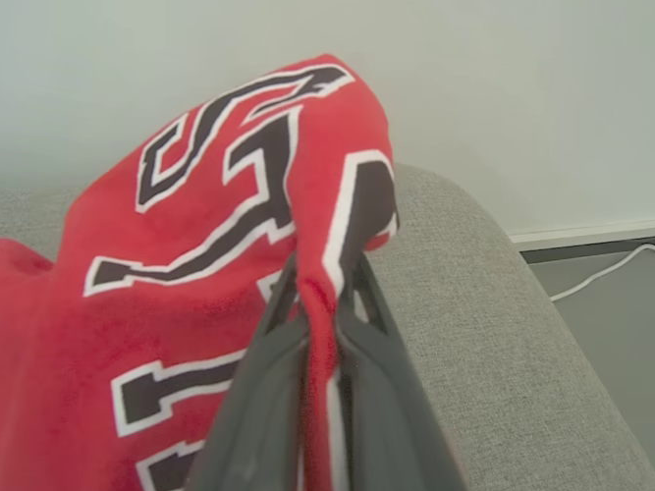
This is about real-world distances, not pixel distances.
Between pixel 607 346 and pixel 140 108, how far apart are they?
0.638 meters

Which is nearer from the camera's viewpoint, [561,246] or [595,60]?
[595,60]

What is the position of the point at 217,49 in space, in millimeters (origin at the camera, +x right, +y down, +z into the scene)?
(-89, -160, 385)

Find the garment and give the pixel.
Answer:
[109, 329]

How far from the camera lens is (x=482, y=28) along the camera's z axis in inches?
16.83

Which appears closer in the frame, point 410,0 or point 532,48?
point 410,0

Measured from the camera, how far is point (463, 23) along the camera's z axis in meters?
0.420

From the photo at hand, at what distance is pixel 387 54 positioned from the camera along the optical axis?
1.407ft

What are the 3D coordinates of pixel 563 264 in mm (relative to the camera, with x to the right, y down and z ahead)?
(352, 28, 715)

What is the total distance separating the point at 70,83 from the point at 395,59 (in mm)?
276

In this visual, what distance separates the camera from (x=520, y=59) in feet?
1.531

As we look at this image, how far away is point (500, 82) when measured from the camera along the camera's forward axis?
1.599ft

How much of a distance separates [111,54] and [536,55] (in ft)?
1.291

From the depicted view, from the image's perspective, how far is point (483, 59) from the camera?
1.499 ft

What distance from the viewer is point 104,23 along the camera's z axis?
345mm

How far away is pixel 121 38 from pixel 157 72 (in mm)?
38

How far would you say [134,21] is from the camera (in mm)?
349

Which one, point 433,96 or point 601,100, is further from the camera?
point 601,100
